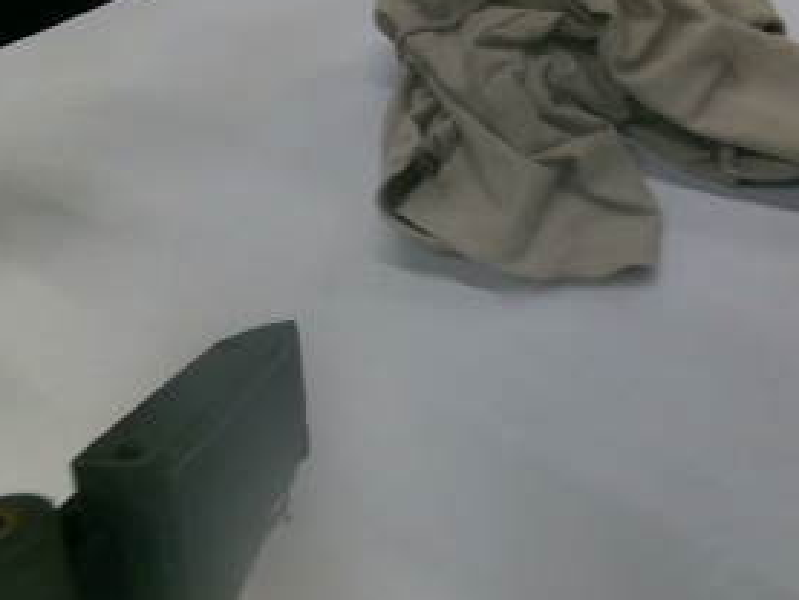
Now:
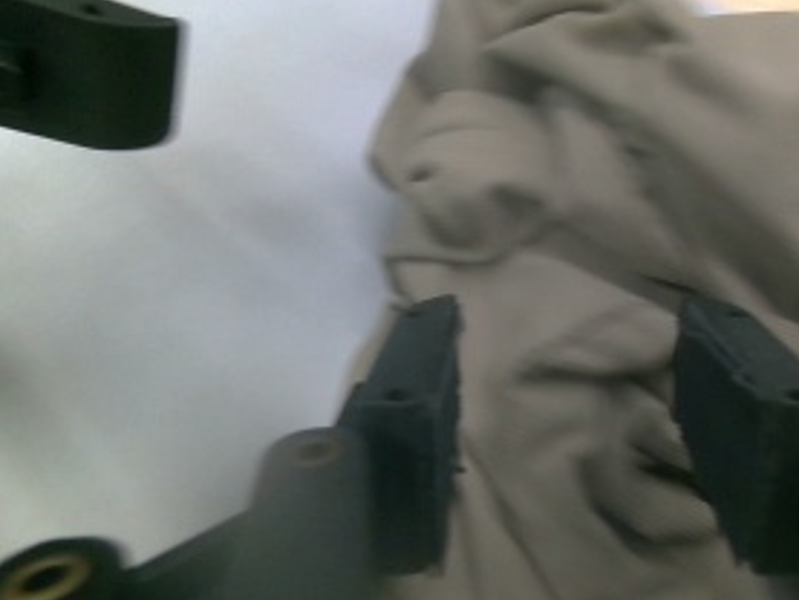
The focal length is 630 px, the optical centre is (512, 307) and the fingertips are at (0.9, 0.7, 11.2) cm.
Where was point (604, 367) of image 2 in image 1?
[521, 36]
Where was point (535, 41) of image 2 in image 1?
out of view
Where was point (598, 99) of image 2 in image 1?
out of view
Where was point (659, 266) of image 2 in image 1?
out of view
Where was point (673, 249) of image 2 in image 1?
out of view
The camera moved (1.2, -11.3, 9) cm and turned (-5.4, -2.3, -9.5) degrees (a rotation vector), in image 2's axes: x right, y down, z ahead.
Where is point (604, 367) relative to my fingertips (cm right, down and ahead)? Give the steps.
In image 1: (521, 36)
Lens distortion: small
Without the rotation = (521, 36) rotated by (5.4, 2.3, 9.5) degrees = (599, -30)
Disparity in y = -30 - 367 = -397 px
Pixels from centre = -30 - 307 = -337 px
Depth = (focal length * move down - pixels from centre * move ahead) / disparity = (630 * (-11.3) - (-337) * 9) / (-397) = (-7119 - (-3033)) / (-397) = -4086 / (-397) = 10.3 cm
Right of the camera = (x - centre x) * depth / focal length = (604 - 512) * 10.3 / 630 = 1.5 cm
Down from the camera = (y - centre y) * depth / focal length = (367 - 307) * 10.3 / 630 = 1.0 cm
From the fingertips = (right, down, depth) - fingertips = (1.5, 1.0, 10.3) - (0.9, 0.7, 11.2) = (0.6, 0.3, -0.9) cm
Is that point where the fingertips would close? yes
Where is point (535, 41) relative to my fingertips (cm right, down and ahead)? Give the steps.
In image 1: out of view, so can't triangulate
Depth ≈ 12.9 cm
Right of the camera = (x - centre x) * depth / focal length = (535 - 512) * 12.9 / 630 = 0.5 cm
Down from the camera = (y - centre y) * depth / focal length = (41 - 307) * 12.9 / 630 = -5.4 cm
From the fingertips = (right, down, depth) - fingertips = (0.5, -5.4, 12.9) - (0.9, 0.7, 11.2) = (-0.4, -6.1, 1.7) cm
Is that point where the fingertips would close? no
